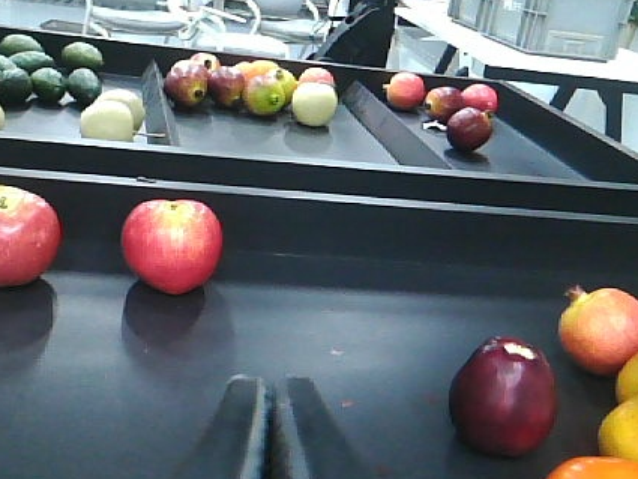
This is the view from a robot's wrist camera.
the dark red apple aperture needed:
7.5 centimetres
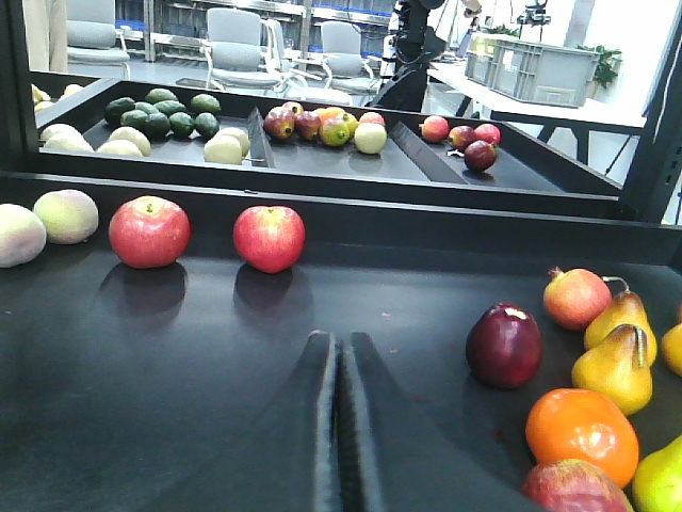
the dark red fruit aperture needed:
7.5 centimetres
